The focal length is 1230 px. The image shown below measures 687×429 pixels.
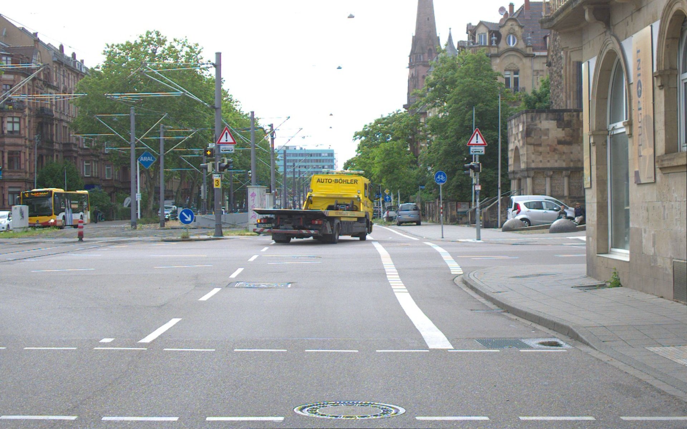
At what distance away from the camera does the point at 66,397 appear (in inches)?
360

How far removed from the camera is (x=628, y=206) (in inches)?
828

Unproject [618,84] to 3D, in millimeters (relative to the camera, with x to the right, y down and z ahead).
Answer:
(4694, -2120, 20735)

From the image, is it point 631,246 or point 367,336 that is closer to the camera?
point 367,336

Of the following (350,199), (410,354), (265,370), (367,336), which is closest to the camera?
(265,370)

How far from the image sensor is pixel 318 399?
364 inches

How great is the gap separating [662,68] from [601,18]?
2762 millimetres

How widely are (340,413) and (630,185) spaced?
13420 mm

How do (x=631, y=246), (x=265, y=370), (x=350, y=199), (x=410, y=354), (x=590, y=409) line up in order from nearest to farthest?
(x=590, y=409)
(x=265, y=370)
(x=410, y=354)
(x=631, y=246)
(x=350, y=199)

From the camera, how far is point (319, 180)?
4905 centimetres

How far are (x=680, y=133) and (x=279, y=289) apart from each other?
8.06 metres

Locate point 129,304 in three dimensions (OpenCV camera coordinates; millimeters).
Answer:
(-3079, 1367, 17853)

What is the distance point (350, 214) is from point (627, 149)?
2420 centimetres

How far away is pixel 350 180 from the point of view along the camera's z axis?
48.8m

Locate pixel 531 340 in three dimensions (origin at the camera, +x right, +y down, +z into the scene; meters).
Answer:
(2.09, 1.42, 13.49)

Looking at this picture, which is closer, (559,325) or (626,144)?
(559,325)

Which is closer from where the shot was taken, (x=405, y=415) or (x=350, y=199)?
(x=405, y=415)

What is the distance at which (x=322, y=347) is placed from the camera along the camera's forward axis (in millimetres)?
12643

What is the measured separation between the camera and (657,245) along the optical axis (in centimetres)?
1770

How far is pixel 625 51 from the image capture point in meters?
19.7

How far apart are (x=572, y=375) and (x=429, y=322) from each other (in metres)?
5.32

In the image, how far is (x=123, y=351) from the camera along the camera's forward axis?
1213cm

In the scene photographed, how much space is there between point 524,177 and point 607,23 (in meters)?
58.7
